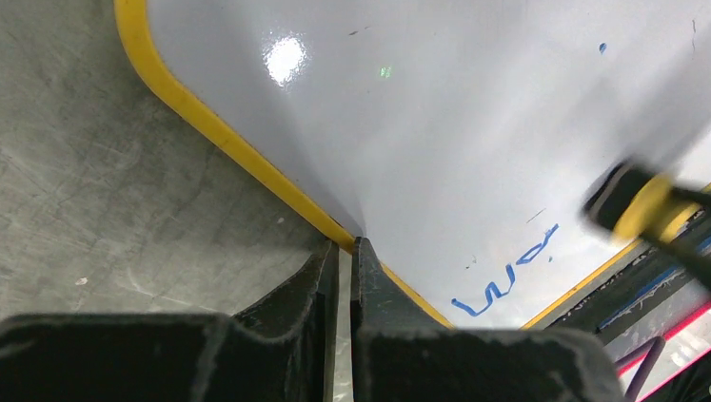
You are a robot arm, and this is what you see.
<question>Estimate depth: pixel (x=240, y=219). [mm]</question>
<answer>I'd say 128mm.</answer>
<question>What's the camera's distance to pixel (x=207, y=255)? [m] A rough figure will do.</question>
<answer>Maybe 0.13m.</answer>
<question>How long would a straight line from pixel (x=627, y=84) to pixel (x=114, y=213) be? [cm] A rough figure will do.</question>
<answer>Approximately 19cm.</answer>
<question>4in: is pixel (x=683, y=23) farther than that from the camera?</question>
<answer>Yes</answer>
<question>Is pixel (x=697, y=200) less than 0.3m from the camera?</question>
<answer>Yes</answer>
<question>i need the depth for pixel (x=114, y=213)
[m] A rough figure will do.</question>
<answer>Close to 0.11m.</answer>
